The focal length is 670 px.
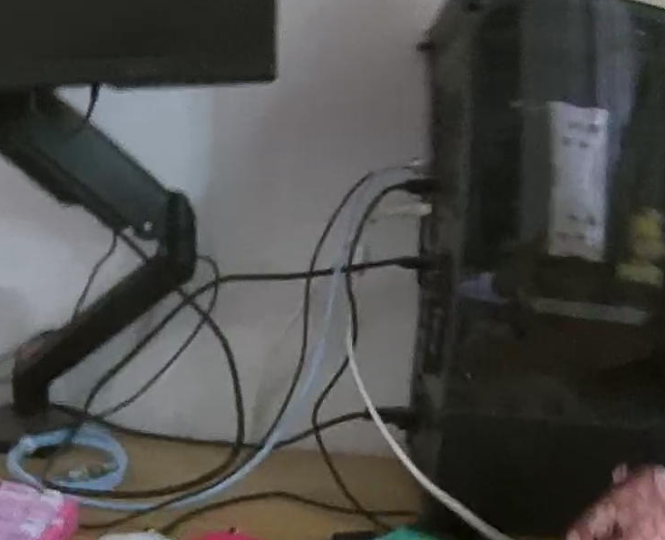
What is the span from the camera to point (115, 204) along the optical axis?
58.5cm

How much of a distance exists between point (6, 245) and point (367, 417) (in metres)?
0.395

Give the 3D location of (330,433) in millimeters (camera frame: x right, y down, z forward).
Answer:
(0, 150, 621)

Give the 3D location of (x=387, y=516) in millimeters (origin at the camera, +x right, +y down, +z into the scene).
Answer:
(46, 180, 484)

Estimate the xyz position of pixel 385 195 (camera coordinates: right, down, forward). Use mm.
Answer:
(51, -71, 644)

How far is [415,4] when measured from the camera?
0.633 metres

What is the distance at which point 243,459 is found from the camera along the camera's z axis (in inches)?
21.95

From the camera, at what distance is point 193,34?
1.297 ft

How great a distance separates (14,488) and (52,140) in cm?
29.9

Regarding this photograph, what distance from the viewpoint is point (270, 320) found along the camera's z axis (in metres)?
0.660

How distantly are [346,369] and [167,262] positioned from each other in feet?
0.646

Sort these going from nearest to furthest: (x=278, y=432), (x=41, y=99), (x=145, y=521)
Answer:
(x=145, y=521) → (x=41, y=99) → (x=278, y=432)

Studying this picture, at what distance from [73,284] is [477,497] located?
0.432m

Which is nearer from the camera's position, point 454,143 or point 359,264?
point 454,143

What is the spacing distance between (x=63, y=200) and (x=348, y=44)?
0.306 m

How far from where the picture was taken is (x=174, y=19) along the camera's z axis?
0.391 m

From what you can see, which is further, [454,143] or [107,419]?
[107,419]

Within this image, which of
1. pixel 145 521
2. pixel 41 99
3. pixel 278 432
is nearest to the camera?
pixel 145 521

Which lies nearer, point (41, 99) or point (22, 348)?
point (41, 99)

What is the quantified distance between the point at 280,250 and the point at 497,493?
1.010 feet

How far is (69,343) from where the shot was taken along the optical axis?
23.12 inches

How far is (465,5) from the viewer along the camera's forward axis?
0.462 metres

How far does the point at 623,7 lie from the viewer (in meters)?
0.472
